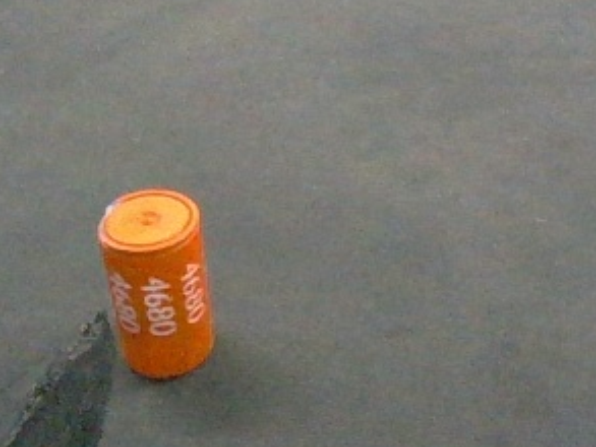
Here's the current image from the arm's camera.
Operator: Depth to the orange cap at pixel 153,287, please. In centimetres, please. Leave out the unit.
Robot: 36.3
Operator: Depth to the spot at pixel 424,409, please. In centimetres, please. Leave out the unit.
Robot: 38.1
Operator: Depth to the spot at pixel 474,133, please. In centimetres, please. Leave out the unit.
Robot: 60.5
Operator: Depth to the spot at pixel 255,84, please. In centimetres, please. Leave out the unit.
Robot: 67.6
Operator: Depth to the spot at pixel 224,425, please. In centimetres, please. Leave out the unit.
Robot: 37.7
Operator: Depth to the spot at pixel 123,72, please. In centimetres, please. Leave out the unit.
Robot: 70.2
